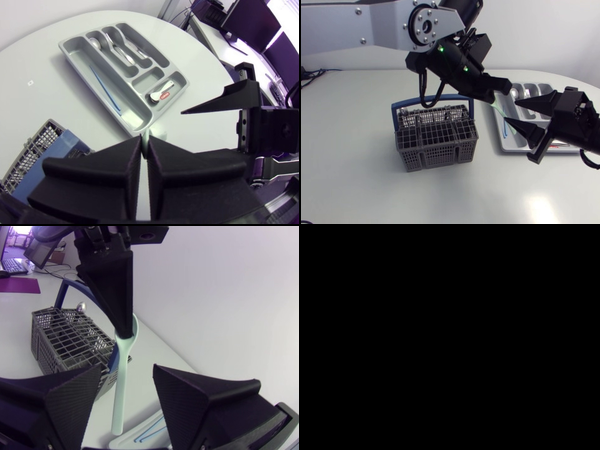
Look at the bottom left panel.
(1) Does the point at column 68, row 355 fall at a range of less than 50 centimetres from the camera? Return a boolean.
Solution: true
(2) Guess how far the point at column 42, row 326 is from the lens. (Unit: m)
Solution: That's 0.232 metres.
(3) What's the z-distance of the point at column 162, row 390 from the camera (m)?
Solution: The point at column 162, row 390 sits about 0.105 metres away.
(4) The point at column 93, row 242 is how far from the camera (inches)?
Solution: About 3.6 inches from the camera.
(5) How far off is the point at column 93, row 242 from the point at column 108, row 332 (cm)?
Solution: It's about 50.2 centimetres.
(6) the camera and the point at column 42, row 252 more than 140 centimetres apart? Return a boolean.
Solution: false
